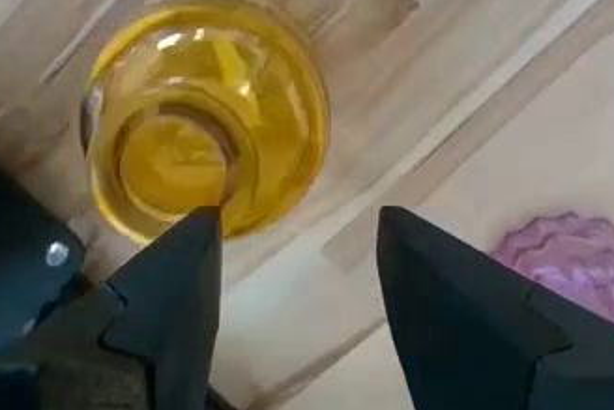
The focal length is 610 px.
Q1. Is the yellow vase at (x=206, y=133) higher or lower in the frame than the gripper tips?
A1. higher

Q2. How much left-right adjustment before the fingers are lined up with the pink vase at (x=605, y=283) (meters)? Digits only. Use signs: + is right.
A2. 0.115

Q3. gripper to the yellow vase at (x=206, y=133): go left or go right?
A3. left

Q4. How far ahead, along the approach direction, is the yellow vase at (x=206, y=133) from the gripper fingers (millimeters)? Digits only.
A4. 43

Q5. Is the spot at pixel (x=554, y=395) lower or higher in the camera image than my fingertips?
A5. lower

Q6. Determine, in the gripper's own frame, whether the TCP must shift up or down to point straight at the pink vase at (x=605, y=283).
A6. down

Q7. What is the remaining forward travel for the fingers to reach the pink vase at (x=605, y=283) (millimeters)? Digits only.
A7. 86

